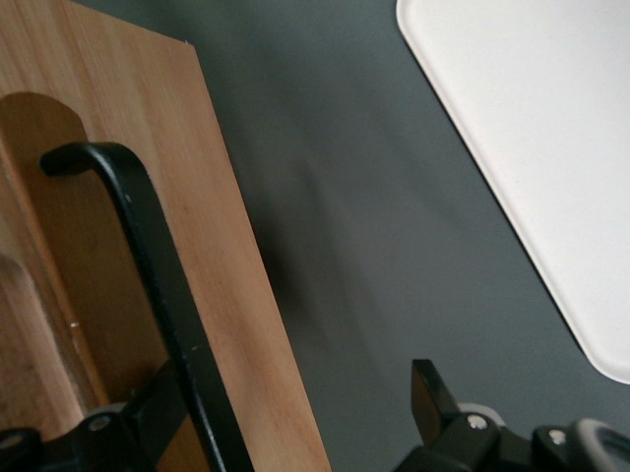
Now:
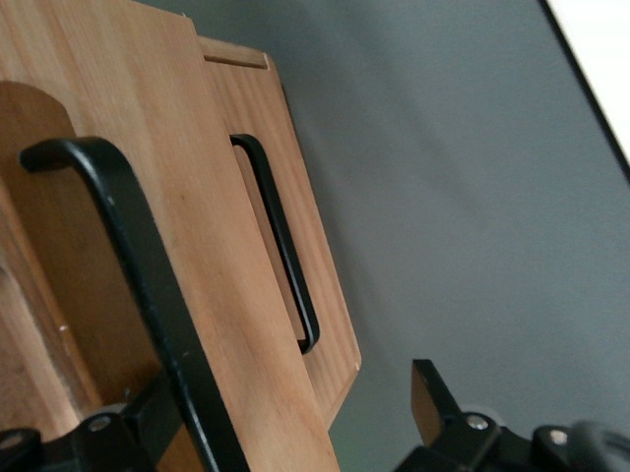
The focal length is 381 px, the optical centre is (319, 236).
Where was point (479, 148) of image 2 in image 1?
[386, 189]
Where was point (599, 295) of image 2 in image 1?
[497, 318]
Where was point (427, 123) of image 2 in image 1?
[342, 167]
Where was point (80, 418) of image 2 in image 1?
moved
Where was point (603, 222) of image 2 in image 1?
[493, 253]
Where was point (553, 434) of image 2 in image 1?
on the gripper
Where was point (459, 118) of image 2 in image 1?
[367, 163]
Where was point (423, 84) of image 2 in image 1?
[336, 133]
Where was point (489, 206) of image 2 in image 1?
[399, 239]
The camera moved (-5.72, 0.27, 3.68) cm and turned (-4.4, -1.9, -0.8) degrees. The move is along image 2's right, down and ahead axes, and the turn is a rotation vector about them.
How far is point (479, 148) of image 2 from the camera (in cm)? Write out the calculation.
In image 1: (386, 189)
Lens distortion: small
Without the rotation = (386, 189) rotated by (4.4, 1.9, 0.8) degrees = (401, 160)
Disparity in x = 401 - 479 = -78 px
Pixels from centre = 401 - 319 = 82 px
Depth = (focal length × move right - pixels from centre × move ahead) / disparity = (381 × (-5.72) - 82 × 3.68) / (-78) = (-2179.32 - 301.76) / (-78) = -2481.08 / (-78) = 31.8 cm
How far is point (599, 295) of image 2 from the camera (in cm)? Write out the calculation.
In image 1: (497, 318)
Lens distortion: small
Without the rotation = (497, 318) rotated by (4.4, 1.9, 0.8) degrees = (509, 291)
Disparity in x = 509 - 599 = -90 px
Pixels from centre = 509 - 319 = 190 px
Depth = (focal length × move right - pixels from centre × move ahead) / disparity = (381 × (-5.72) - 190 × 3.68) / (-90) = (-2179.32 - 699.2) / (-90) = -2878.52 / (-90) = 32.0 cm
